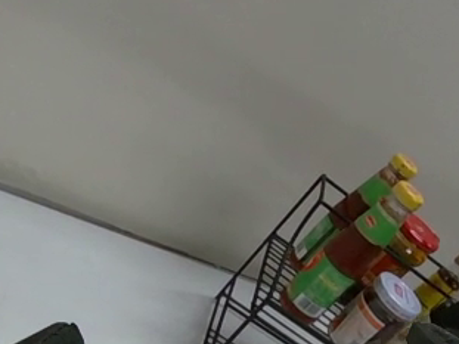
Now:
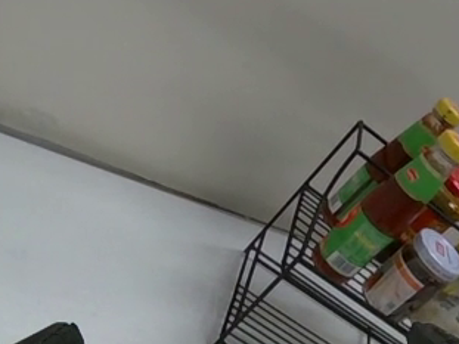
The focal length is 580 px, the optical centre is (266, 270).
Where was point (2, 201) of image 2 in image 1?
out of view
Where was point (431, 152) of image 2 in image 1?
[387, 201]
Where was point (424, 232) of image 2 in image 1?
[383, 275]
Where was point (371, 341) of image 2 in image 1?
out of view
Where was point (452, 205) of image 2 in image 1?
[409, 251]
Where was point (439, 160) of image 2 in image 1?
[394, 207]
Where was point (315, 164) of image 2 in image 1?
[281, 215]
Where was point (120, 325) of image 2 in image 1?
out of view
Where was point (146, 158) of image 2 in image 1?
[122, 209]
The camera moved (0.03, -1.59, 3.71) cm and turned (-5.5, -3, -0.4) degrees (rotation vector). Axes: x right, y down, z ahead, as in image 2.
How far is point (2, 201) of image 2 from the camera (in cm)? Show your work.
Match in image 1: out of view, so can't triangulate
Depth ≈ 60.4 cm
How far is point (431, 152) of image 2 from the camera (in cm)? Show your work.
Match in image 1: (387, 201)
Lens distortion: small
Corrected for the turn = (387, 201) rotated by (5.5, 3, 0.4) degrees = (422, 143)
Shift in x = 422 − 431 = -9 px, too small to triangulate
Depth ≈ 52.3 cm
